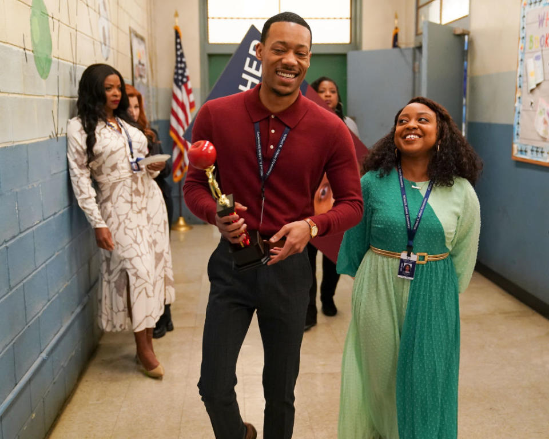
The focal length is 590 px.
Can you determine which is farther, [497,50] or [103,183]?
[497,50]

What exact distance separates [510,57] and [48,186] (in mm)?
3396

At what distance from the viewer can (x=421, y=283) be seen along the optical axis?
200 cm

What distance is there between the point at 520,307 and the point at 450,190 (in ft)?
7.89

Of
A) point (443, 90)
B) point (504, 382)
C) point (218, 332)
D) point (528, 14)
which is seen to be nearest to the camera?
point (218, 332)

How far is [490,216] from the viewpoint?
4.81 metres

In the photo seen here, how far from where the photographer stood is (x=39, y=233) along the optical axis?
2.40m

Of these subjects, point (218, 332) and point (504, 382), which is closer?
point (218, 332)

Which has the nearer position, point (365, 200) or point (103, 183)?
point (365, 200)

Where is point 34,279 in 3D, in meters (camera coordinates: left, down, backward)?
(0.95, 0.24, -2.32)

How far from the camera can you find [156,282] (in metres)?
3.16

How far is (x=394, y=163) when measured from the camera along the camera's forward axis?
2125 millimetres

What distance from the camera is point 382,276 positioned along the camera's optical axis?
6.75 feet

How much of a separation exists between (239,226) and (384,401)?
994 millimetres

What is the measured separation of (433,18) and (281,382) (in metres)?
5.21

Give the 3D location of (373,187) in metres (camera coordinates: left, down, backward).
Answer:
(-0.36, -0.12, -2.12)

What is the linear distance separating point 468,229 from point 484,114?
3.15m

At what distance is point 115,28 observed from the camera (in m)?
4.21

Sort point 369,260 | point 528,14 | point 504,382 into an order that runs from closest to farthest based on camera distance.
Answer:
point 369,260 < point 504,382 < point 528,14

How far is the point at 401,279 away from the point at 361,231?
25 cm

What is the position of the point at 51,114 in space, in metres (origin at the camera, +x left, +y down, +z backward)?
(0.99, -0.46, -2.61)

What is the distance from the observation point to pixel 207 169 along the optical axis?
1556mm

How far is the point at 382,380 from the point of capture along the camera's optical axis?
2088 mm
